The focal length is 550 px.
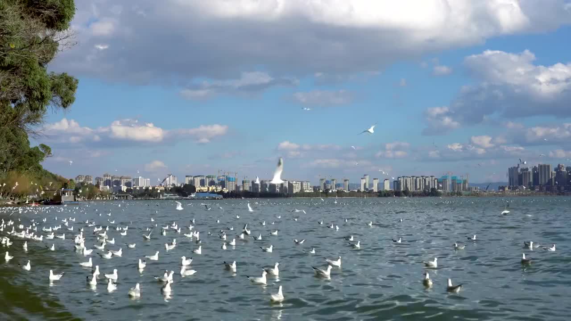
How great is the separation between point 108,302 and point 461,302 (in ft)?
34.8

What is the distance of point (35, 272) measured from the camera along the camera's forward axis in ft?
71.0

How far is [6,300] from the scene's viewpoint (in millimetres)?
15906

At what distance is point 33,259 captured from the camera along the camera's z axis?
25203mm

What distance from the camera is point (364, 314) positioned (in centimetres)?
1535

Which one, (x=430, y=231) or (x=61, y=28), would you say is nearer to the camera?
(x=61, y=28)

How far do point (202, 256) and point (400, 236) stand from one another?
16.9 meters

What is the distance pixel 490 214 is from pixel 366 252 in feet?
175

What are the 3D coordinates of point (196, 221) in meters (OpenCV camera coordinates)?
(-10.04, 6.90, 62.41)

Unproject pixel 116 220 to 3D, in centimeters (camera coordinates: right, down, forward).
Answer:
(-2071, 730, 6750)

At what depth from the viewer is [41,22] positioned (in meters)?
24.3

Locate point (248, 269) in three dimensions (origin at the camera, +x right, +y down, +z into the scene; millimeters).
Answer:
(-1576, 4633, 23281)

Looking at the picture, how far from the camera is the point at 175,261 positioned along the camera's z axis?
26172mm

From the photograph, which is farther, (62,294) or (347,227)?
(347,227)

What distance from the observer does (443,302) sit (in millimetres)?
16641

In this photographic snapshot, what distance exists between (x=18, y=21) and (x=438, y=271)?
1852 centimetres

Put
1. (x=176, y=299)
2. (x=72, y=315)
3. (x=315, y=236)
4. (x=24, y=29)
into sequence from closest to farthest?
(x=72, y=315) → (x=176, y=299) → (x=24, y=29) → (x=315, y=236)

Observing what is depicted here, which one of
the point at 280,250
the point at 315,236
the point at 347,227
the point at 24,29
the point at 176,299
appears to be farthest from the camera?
the point at 347,227

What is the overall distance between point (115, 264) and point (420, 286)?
13752 mm

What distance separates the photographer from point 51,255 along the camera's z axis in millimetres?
27453

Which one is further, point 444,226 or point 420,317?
point 444,226

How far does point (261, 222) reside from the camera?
57.6 m

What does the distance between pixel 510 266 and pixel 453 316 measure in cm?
1008
